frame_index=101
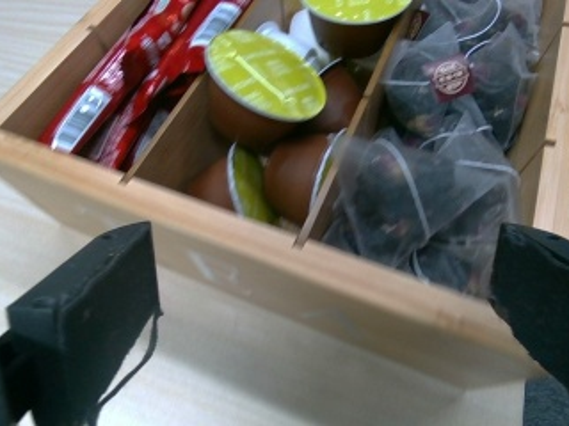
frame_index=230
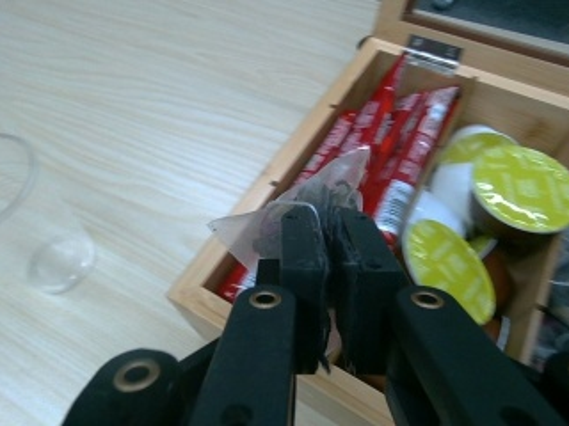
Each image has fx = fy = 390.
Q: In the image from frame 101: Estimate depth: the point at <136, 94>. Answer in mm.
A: around 186 millimeters
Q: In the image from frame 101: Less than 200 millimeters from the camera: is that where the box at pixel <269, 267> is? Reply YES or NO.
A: YES
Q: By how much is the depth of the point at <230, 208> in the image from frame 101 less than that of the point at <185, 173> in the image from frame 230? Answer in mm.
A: 154 millimeters
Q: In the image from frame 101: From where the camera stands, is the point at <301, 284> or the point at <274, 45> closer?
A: the point at <301, 284>
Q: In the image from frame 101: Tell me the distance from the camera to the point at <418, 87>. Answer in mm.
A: around 175 millimeters
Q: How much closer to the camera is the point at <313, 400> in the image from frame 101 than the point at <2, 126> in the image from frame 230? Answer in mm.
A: 183 millimeters
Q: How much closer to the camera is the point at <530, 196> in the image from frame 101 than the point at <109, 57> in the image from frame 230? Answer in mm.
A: 268 millimeters
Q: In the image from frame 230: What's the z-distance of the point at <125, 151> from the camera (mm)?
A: around 331 millimeters
